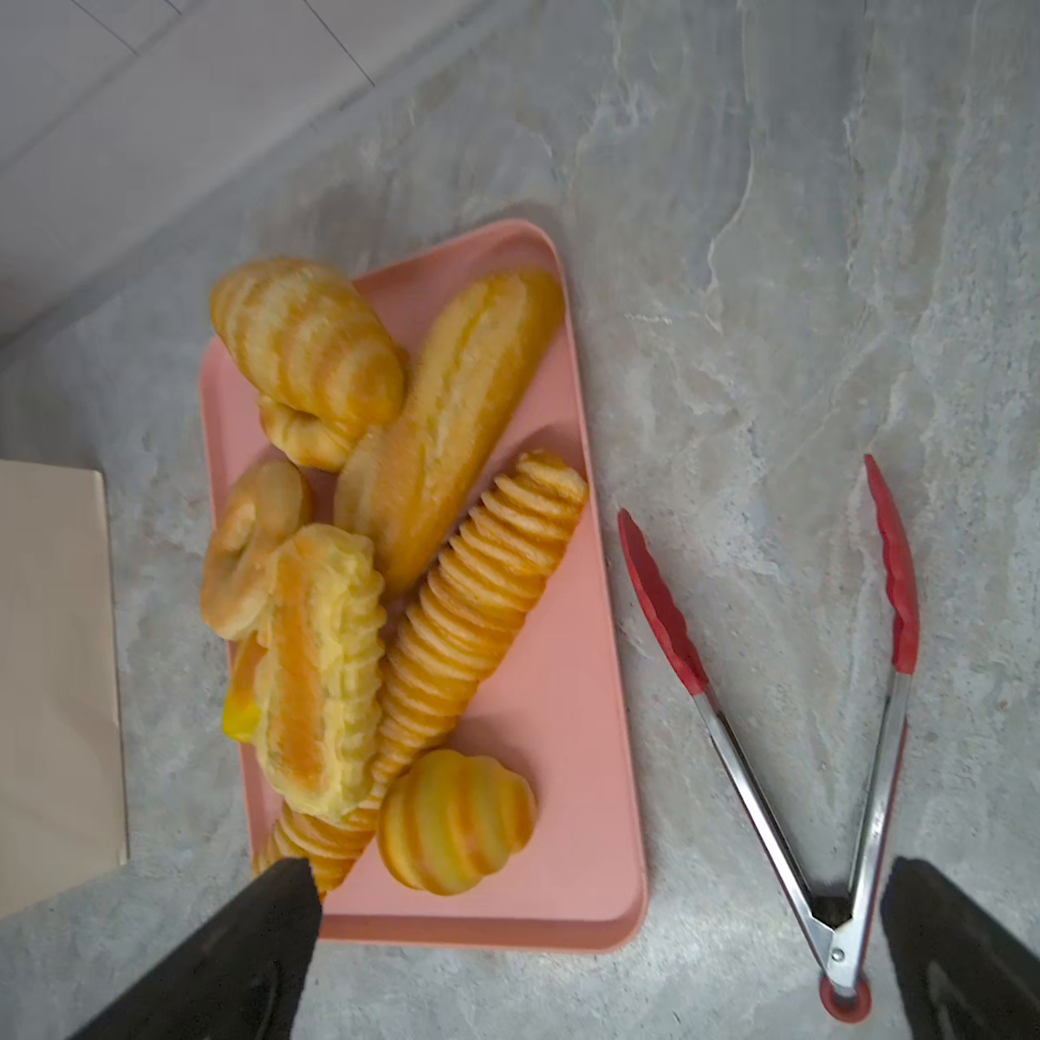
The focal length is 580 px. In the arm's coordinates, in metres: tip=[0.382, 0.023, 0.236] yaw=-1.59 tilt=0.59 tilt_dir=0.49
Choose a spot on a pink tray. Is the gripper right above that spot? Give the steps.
Pink tray: at (568, 766)
Going straight down, the gripper lands at: (736, 677)
Offset right in the picture ≈ -0.093 m
Offset up in the picture ≈ -0.051 m
Picture right, in the arm's axes = (cos(yaw), sin(yaw)) = (cos(-1.59), sin(-1.59)) = (-0.019, -1.000)
Picture up, in the arm's axes = (-sin(yaw), cos(yaw)) = (1.000, -0.019)
Move = offset right · picture right + offset up · picture up = -0.093 · (-0.019, -1.000) + (-0.051) · (1.000, -0.019) = (-0.049, 0.094) m
New position = tip + move = (0.382, 0.023) + (-0.049, 0.094) = (0.333, 0.117) m
Length of the move = √((-0.049)² + 0.094²) = 0.106 m
Lined up (within 0.02 m)? 0.106 ≥ 0.02, so no
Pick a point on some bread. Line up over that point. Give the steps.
Bread: at (367, 586)
Going straight down, the gripper lands at: (736, 677)
Offset right in the picture ≈ -0.174 m
Offset up in the picture ≈ 0.044 m
Picture right, in the arm's axes = (cos(yaw), sin(yaw)) = (cos(-1.59), sin(-1.59)) = (-0.019, -1.000)
Picture up, in the arm's axes = (-sin(yaw), cos(yaw)) = (1.000, -0.019)
Move = offset right · picture right + offset up · picture up = -0.174 · (-0.019, -1.000) + 0.044 · (1.000, -0.019) = (0.047, 0.173) m
New position = tip + move = (0.382, 0.023) + (0.047, 0.173) = (0.429, 0.196) m
Length of the move = √(0.047² + 0.173²) = 0.179 m
Lined up already (within 0.02 m)? 0.179 ≥ 0.02, so no
